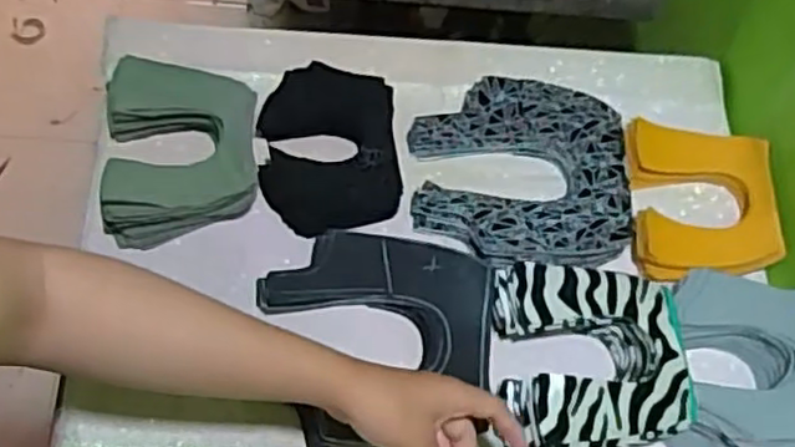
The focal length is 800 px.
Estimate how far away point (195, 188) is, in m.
0.69
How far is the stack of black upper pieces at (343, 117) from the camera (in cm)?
73.7
